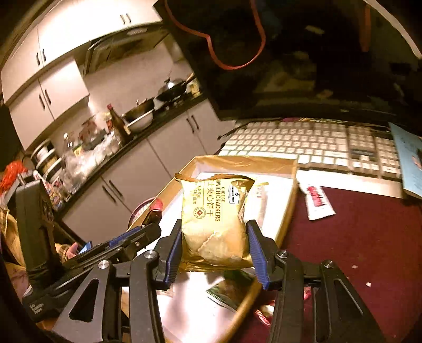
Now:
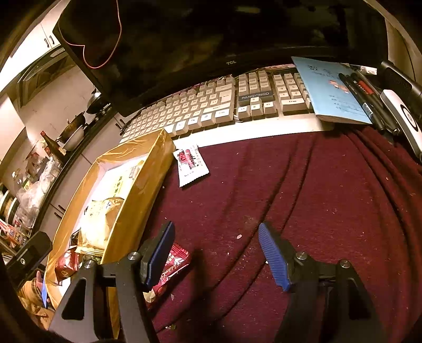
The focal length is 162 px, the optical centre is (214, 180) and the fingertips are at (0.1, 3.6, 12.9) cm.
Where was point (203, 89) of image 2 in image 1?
[319, 128]
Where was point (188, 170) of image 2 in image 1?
[317, 206]
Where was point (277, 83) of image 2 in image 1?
[379, 147]
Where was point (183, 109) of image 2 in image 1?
[302, 141]
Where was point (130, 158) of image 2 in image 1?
[241, 171]
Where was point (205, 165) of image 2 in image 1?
[331, 206]
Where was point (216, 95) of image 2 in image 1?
[333, 141]
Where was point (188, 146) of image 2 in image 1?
[313, 183]
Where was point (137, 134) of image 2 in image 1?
[249, 149]
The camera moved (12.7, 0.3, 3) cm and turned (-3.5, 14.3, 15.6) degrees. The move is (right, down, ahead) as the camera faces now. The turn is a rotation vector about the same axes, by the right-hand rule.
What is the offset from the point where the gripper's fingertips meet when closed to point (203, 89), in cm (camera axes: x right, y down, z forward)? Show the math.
In image 1: (319, 128)
Lens distortion: too large to triangulate
Depth by eye ≈ 27.5 cm
Right of the camera ≈ -2.2 cm
Down from the camera ≈ -17.4 cm
From the fingertips = (right, down, depth) − fingertips = (-2.2, -17.4, 27.5) − (0.1, 3.6, 12.9) = (-2.3, -21.0, 14.6) cm
Is that point where the fingertips would close? no
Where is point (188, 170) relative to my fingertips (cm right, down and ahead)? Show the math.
In image 1: (317, 206)
Lens distortion: too large to triangulate
Depth by eye ≈ 19.1 cm
Right of the camera = (x − centre x) × depth / focal length = (188 − 214) × 19.1 / 162 = -3.1 cm
Down from the camera = (y − centre y) × depth / focal length = (170 − 180) × 19.1 / 162 = -1.2 cm
From the fingertips = (right, down, depth) − fingertips = (-3.1, -1.2, 19.1) − (0.1, 3.6, 12.9) = (-3.2, -4.8, 6.2) cm
Is that point where the fingertips would close? no
